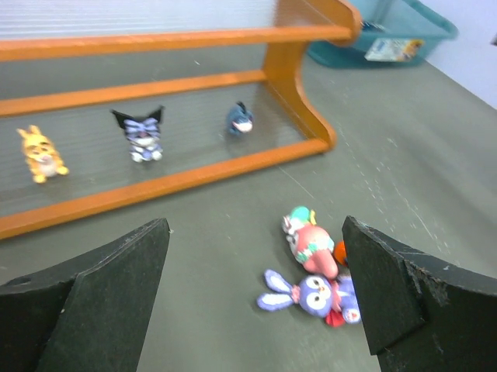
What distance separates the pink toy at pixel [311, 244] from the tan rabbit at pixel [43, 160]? approx. 27 cm
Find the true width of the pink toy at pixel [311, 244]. approx. 4 cm
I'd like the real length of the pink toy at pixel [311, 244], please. approx. 8 cm
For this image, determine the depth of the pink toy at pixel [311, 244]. approx. 29 cm
